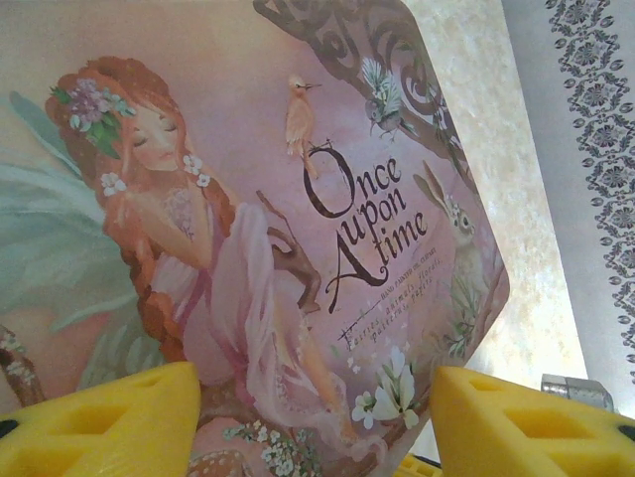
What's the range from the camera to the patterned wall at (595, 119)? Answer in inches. 21.9 inches.
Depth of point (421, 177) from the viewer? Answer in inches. 7.3 inches.
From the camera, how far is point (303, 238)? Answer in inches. 5.3 inches.
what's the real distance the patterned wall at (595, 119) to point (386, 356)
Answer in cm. 59.7 centimeters.
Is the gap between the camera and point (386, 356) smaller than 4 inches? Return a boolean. False
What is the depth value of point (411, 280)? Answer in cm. 17.1 centimeters.
